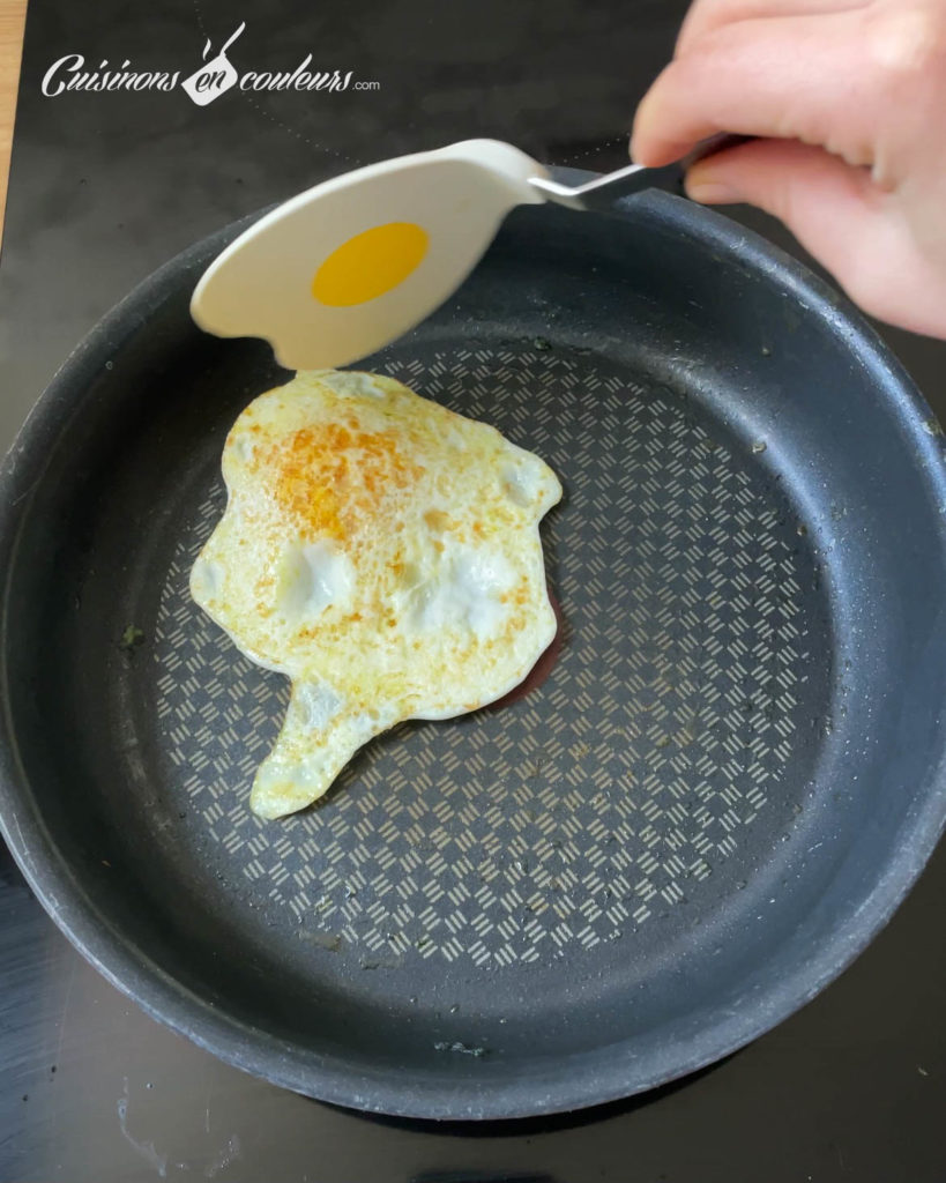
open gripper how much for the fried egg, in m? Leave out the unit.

0.100

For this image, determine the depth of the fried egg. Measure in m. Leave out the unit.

0.376

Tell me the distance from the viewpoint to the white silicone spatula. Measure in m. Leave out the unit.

0.363

